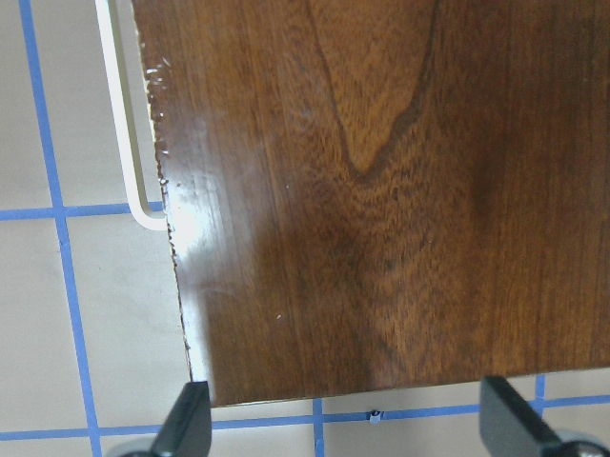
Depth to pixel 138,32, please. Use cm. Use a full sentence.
The camera sees pixel 138,32 at a depth of 20.2 cm.

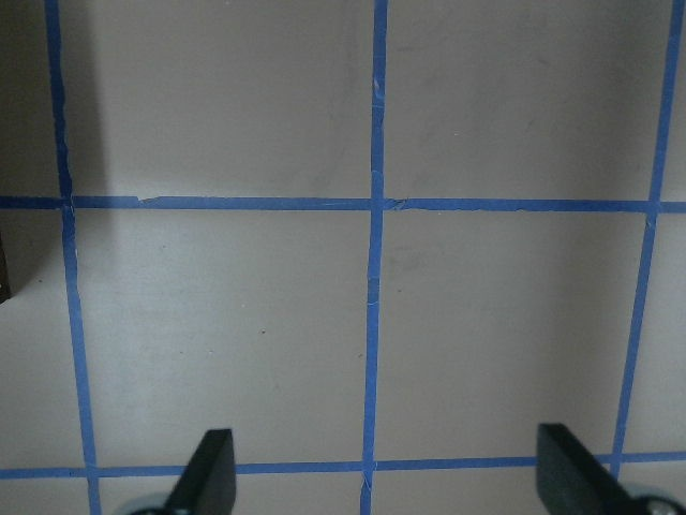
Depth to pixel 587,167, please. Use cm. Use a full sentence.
The camera sees pixel 587,167 at a depth of 43.2 cm.

